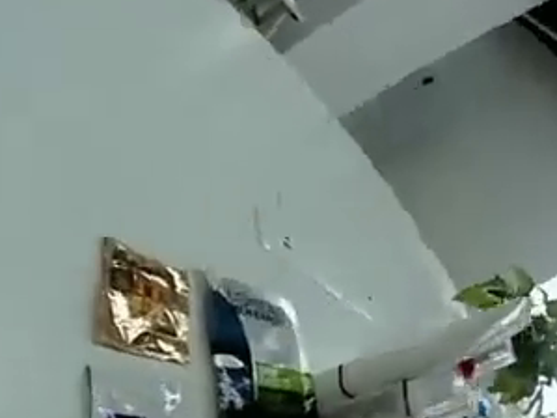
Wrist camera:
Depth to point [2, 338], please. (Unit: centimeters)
It's about 12.8 centimeters away.

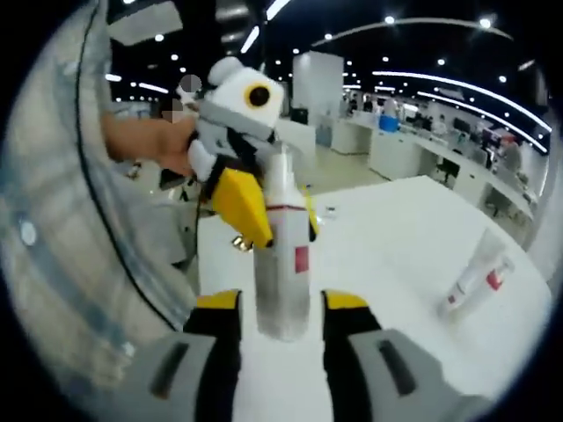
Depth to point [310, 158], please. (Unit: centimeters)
It's about 206.4 centimeters away.

